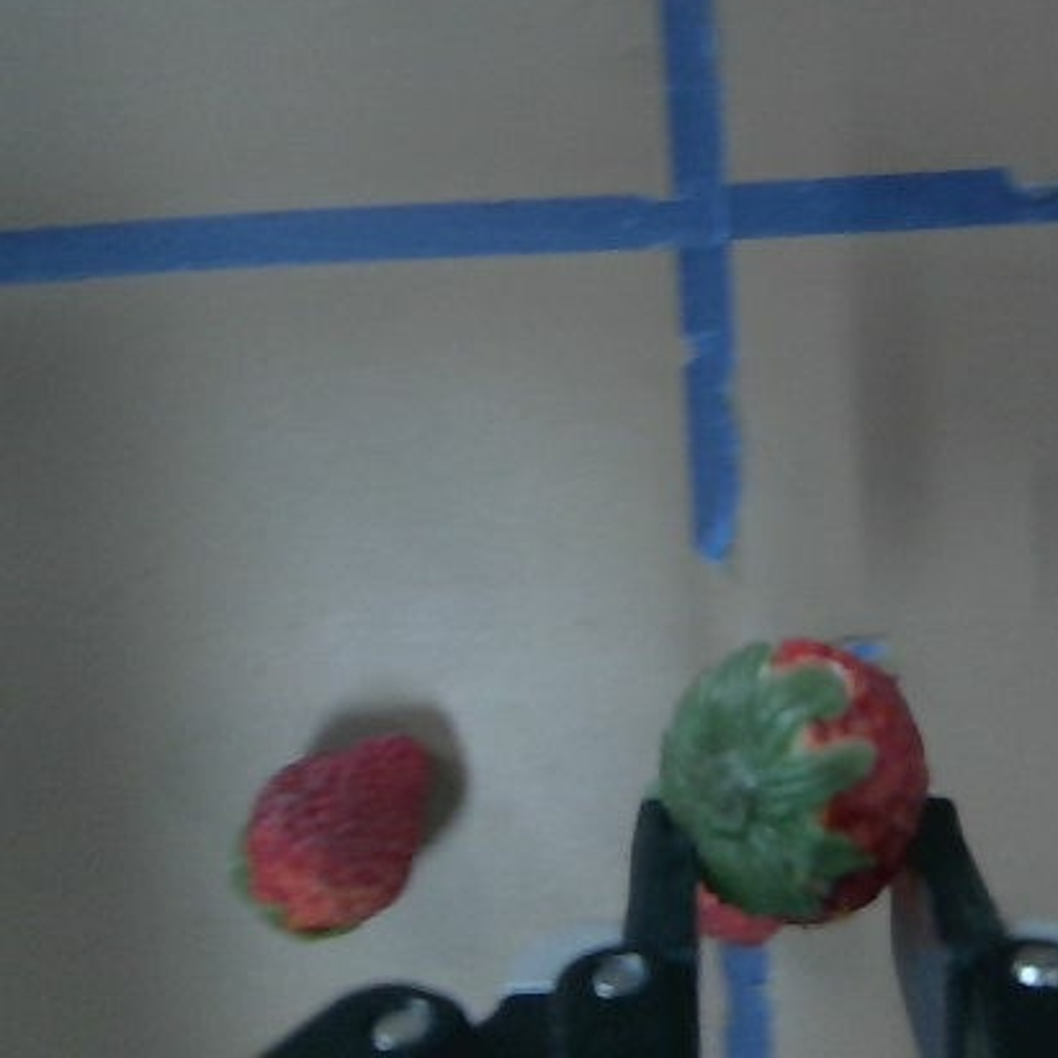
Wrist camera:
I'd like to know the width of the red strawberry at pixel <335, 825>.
0.031 m.
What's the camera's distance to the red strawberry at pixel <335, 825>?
0.212 m.
